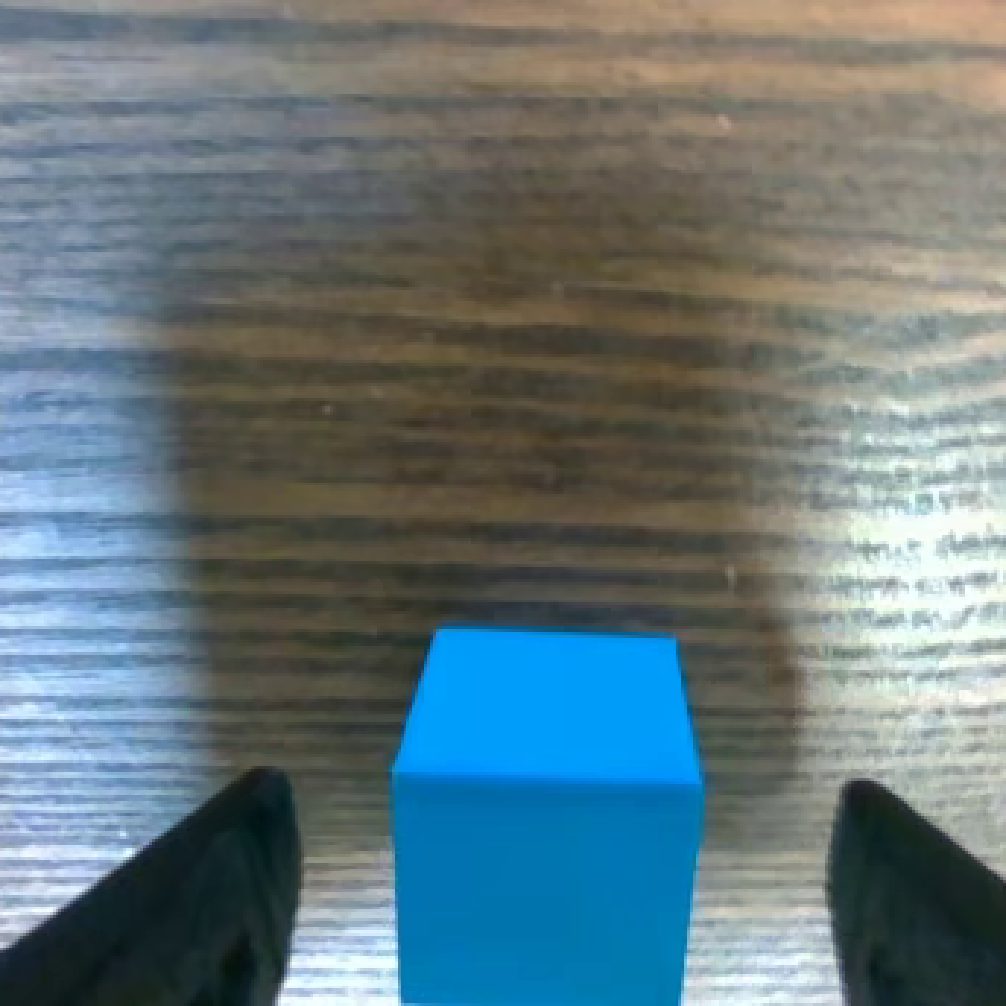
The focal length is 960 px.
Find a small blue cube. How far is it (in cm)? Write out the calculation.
Position in the image: (548, 761)
Edge pixels: (394, 814), (701, 825)
Apparent span = √((701 - 394)² + (825 - 814)²) = 307 px
True span ≈ 2.5 cm
Distance from the camera = focal length · true span / apparent span = 960 · 2.5 / 307 = 7.8 cm
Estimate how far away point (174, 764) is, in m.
0.11
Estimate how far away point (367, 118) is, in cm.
8.5
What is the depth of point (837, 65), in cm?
8.3
